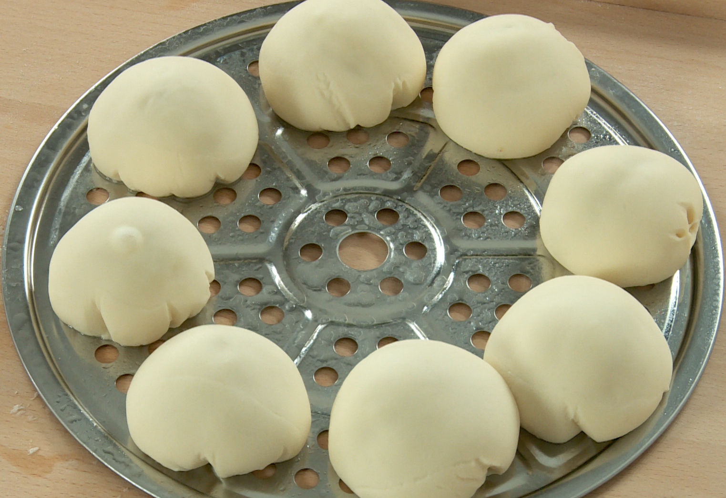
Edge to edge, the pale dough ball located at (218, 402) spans 6.5cm.
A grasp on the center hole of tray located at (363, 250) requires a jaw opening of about 2.1cm.
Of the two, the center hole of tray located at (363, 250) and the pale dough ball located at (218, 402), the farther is the center hole of tray.
